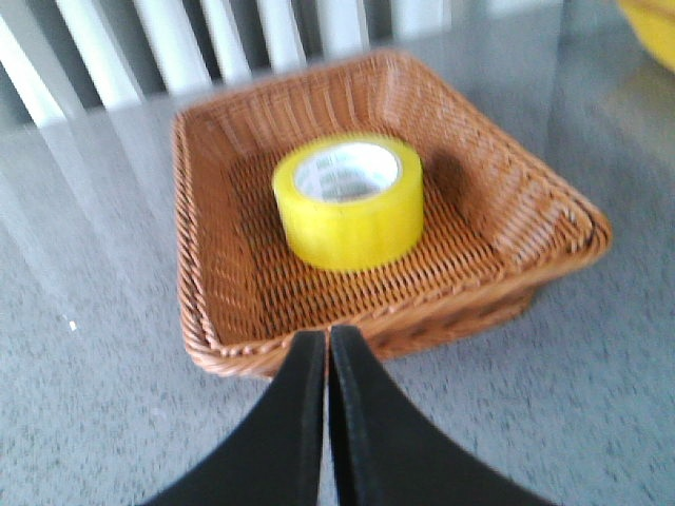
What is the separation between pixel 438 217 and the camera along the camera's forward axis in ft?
1.33

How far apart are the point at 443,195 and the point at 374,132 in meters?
0.13

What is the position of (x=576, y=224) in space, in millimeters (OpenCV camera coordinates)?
(138, -3, 302)

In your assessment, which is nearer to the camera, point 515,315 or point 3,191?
point 515,315

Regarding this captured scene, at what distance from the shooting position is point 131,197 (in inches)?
20.54

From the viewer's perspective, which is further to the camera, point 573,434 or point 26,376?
point 26,376

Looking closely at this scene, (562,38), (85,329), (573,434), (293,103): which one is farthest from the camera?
(562,38)

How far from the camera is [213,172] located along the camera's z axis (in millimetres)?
470

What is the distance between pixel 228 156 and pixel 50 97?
333mm

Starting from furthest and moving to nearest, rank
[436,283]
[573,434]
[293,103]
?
1. [293,103]
2. [436,283]
3. [573,434]

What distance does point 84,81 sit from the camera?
2.355 feet

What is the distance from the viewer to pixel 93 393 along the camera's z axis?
13.14 inches

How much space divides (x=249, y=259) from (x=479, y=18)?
22.37 inches

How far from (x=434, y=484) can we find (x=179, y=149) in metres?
0.42

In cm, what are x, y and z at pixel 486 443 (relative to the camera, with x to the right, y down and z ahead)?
(7.7, 11.1, 27.0)

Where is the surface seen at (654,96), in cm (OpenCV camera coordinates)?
(31.6, -13.3, 52.1)

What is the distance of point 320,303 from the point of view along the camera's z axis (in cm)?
35.1

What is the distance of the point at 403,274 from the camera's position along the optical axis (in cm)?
36.2

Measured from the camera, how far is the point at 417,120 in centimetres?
48.3

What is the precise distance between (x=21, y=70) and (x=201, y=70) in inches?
8.77

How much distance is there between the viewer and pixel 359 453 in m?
0.07
